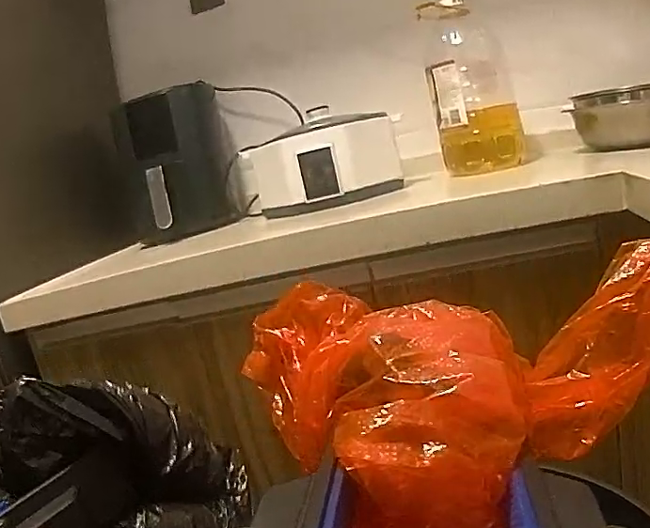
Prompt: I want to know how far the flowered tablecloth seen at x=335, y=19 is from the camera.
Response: The camera can't see the flowered tablecloth from here.

Prompt: Where in the image can you see the orange bag?
Response: x=430, y=434

